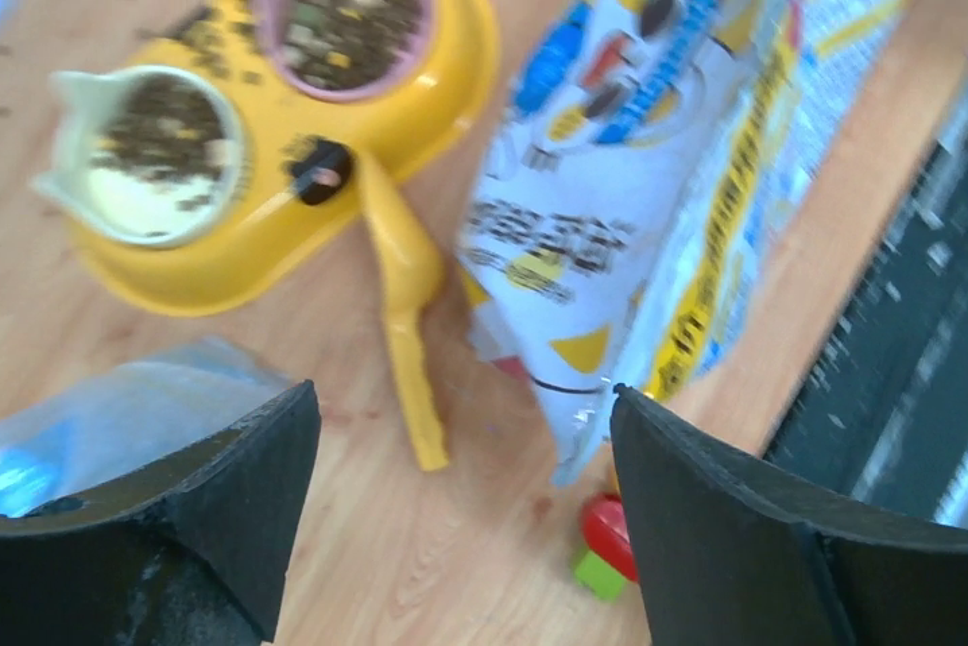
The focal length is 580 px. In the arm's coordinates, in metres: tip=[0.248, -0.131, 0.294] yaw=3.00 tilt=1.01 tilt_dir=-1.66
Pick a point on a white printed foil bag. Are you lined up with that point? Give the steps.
White printed foil bag: at (637, 190)
Where the gripper would land, going straight down: (499, 394)
Offset right in the picture ~ 0.061 m
Offset up in the picture ~ 0.080 m
Picture right, in the arm's axes = (cos(yaw), sin(yaw)) = (cos(3.00), sin(3.00)) = (-0.990, 0.141)
Picture up, in the arm's axes = (-sin(yaw), cos(yaw)) = (-0.141, -0.990)
Move = offset right * picture right + offset up * picture up = 0.061 * (-0.990, 0.141) + 0.080 * (-0.141, -0.990) = (-0.072, -0.071) m
Goal = tip + move = (0.248, -0.131) + (-0.072, -0.071) = (0.176, -0.202) m
Length of the move = sqrt((-0.072)**2 + (-0.071)**2) = 0.101 m
Lined up (within 0.02 m)? 0.101 >= 0.02, so no
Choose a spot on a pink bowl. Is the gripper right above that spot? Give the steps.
Pink bowl: at (271, 38)
Where the gripper would land, going straight down: (499, 394)
Offset right in the picture ~ -0.165 m
Offset up in the picture ~ 0.255 m
Picture right, in the arm's axes = (cos(yaw), sin(yaw)) = (cos(3.00), sin(3.00)) = (-0.990, 0.141)
Picture up, in the arm's axes = (-sin(yaw), cos(yaw)) = (-0.141, -0.990)
Move = offset right * picture right + offset up * picture up = -0.165 * (-0.990, 0.141) + 0.255 * (-0.141, -0.990) = (0.127, -0.276) m
Goal = tip + move = (0.248, -0.131) + (0.127, -0.276) = (0.375, -0.407) m
Length of the move = sqrt(0.127**2 + (-0.276)**2) = 0.304 m
Lined up (within 0.02 m)? 0.304 >= 0.02, so no
